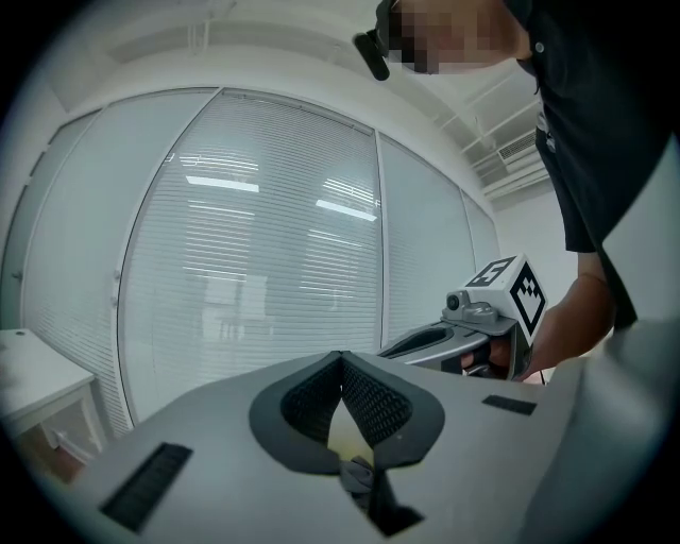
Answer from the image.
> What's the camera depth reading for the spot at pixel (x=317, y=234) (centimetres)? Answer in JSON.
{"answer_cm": 64.4}
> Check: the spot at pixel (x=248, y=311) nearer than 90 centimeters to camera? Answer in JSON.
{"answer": true}
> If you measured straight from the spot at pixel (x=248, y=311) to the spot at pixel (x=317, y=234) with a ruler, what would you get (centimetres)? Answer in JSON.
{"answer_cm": 39.5}
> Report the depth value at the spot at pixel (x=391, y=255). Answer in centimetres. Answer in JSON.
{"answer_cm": 78.4}
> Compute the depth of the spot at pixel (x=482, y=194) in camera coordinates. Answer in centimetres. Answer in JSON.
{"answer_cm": 173.0}
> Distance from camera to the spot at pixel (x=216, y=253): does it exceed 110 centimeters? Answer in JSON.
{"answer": false}
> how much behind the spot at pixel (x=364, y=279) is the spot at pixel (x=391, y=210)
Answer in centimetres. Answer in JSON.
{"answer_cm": 13.5}
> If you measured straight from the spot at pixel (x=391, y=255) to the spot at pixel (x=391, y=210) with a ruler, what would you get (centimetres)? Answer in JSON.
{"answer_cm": 26.6}
